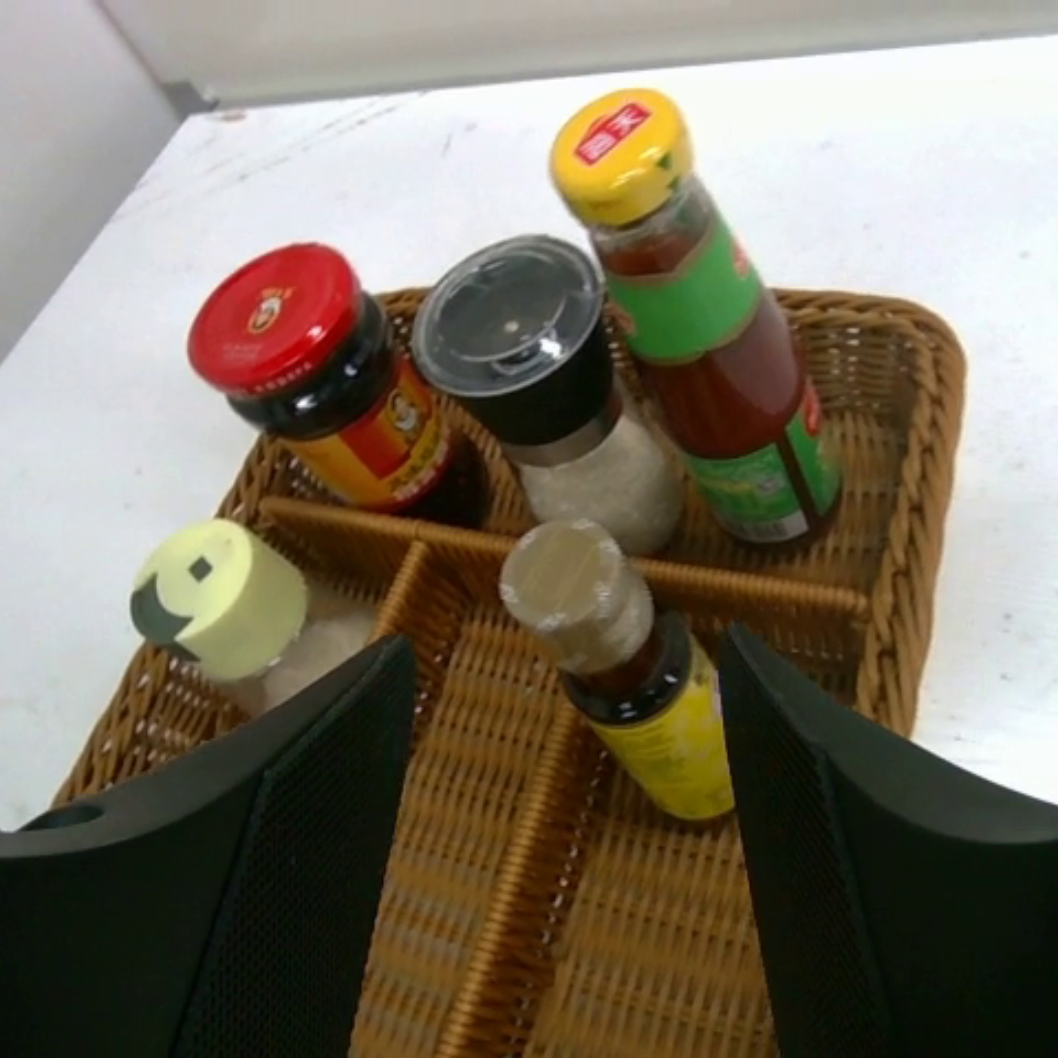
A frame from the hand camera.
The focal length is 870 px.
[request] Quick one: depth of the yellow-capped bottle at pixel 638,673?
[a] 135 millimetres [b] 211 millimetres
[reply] [b]
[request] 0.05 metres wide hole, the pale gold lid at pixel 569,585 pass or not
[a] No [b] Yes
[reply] [b]
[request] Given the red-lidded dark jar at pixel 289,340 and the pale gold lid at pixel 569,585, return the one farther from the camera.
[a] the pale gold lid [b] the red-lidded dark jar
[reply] [b]
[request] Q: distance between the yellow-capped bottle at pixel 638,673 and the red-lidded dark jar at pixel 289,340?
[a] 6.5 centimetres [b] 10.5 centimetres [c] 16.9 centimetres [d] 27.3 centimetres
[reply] [c]
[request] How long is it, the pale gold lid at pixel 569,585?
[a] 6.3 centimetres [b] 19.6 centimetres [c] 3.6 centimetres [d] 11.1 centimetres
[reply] [c]
